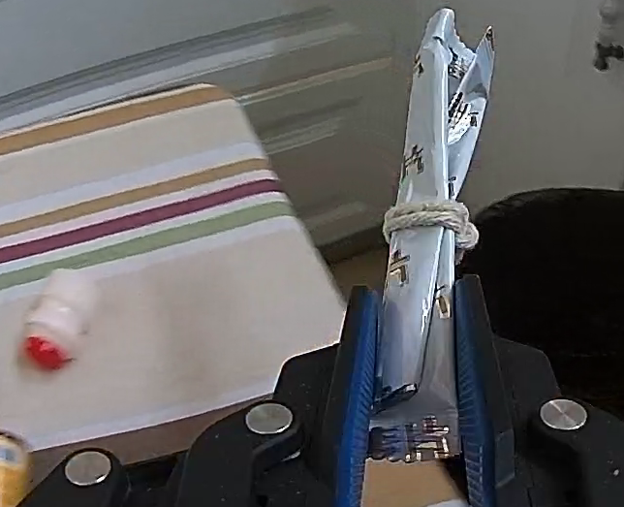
Question: Can you tell how much farther the camera is from pixel (198, 70) than from pixel (263, 257)? I need it in inches. Leave out the unit.
Answer: 17.5

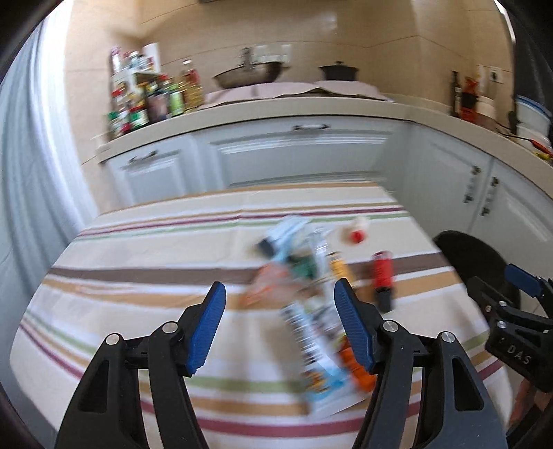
Question: Can you tell how much farther the camera is from pixel (167, 131) than from pixel (282, 230)? I need it in inches. Leave out the unit.
Answer: 11.7

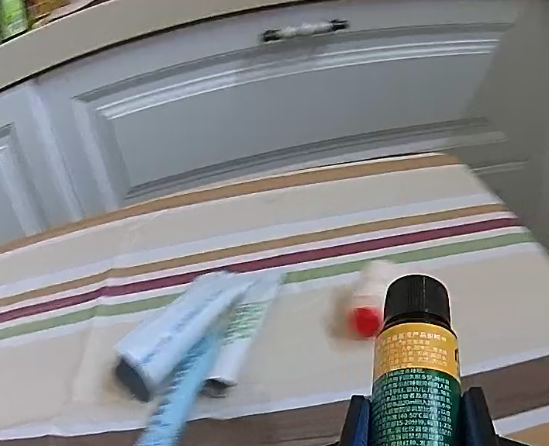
Question: Can you tell how much farther the camera is from pixel (540, 43) than from pixel (478, 438)? I need it in inches. Leave out the unit.
Answer: 22.5

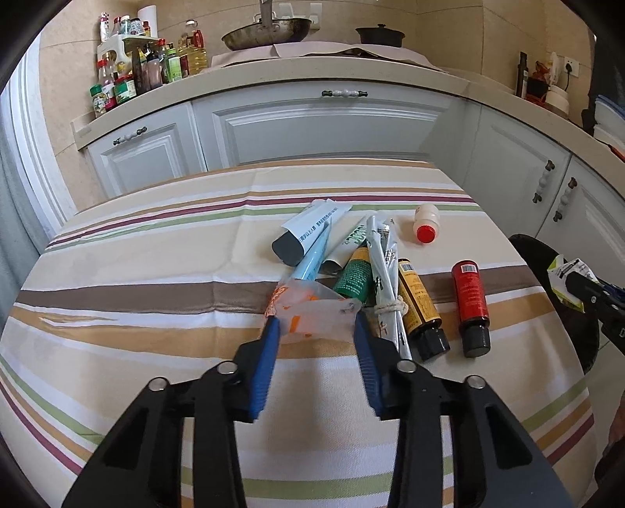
Question: Can you tell how much farther the camera is from pixel (164, 142) than from pixel (333, 260)? I need it in inches. Leave out the unit.
Answer: 12.4

